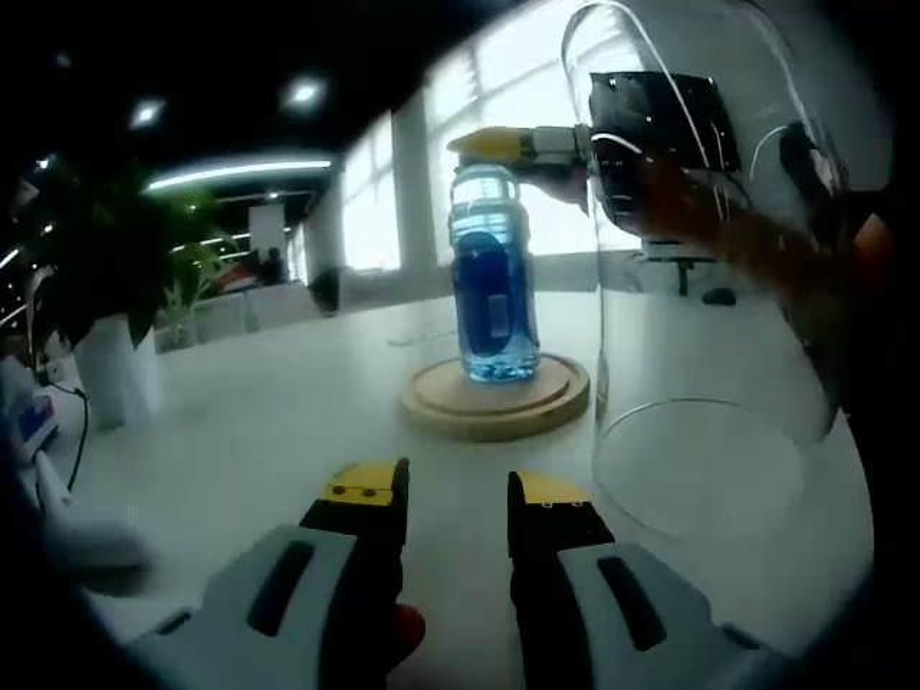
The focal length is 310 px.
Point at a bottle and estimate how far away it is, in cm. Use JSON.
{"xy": [490, 230], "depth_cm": 22.5}
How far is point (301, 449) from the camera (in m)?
0.198
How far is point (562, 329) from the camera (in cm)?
52.9
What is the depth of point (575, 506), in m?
0.082
